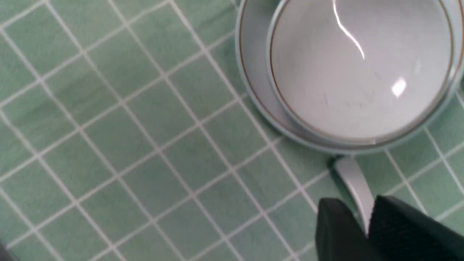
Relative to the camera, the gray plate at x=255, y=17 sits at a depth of twenty-five centimetres.
